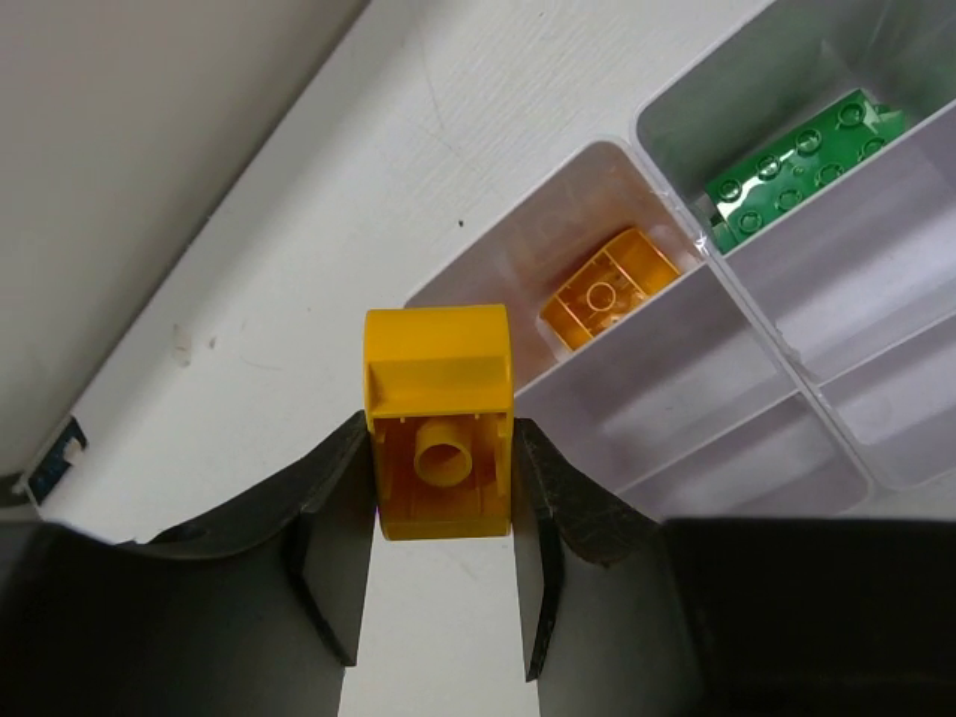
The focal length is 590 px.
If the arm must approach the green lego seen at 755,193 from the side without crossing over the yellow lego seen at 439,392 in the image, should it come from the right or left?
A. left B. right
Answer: B.
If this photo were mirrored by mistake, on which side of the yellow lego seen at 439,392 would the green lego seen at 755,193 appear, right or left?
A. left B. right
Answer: A.
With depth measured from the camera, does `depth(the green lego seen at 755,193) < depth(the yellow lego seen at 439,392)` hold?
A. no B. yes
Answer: A.
